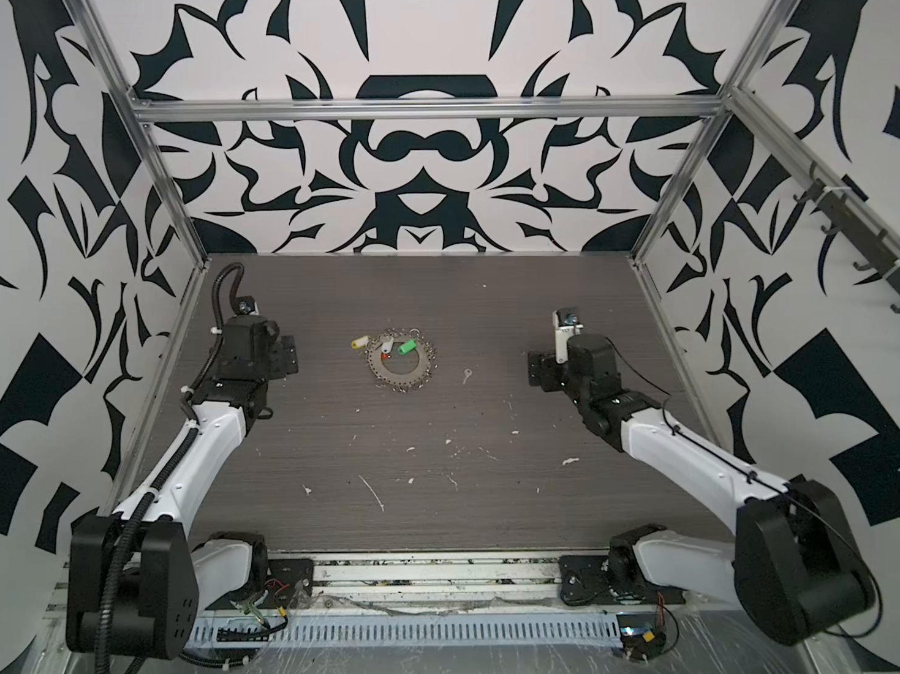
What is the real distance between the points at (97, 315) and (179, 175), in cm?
38.2
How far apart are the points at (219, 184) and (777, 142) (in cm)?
111.8
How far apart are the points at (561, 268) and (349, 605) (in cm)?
94.2
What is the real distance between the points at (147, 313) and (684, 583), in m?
1.04
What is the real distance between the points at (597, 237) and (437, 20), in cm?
70.0
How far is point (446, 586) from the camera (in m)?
0.76
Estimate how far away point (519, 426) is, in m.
0.94
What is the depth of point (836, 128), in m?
0.72
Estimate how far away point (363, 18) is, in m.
0.83
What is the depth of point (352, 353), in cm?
104.7
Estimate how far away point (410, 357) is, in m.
1.03
